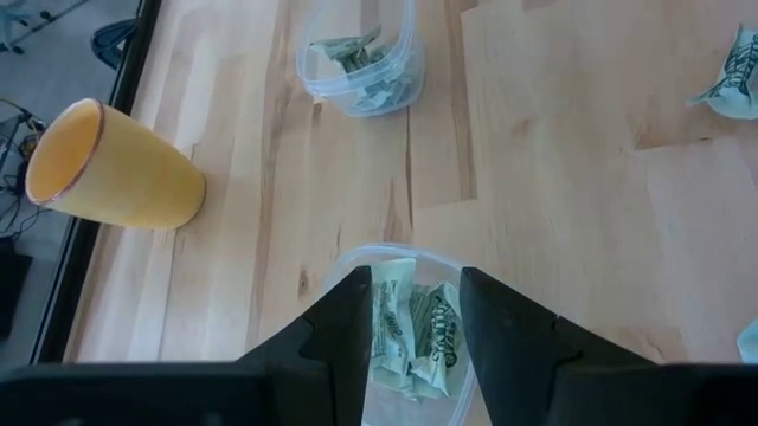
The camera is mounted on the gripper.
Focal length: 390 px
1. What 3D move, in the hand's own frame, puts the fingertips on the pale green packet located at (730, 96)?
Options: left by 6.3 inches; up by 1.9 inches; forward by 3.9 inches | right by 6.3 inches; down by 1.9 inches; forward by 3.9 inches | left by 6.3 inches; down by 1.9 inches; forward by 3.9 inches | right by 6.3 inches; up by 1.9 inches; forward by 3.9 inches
right by 6.3 inches; up by 1.9 inches; forward by 3.9 inches
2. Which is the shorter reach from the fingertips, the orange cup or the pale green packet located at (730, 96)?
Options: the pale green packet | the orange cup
the pale green packet
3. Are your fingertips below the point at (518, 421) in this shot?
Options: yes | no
no
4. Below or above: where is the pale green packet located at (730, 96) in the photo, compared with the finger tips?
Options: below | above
above
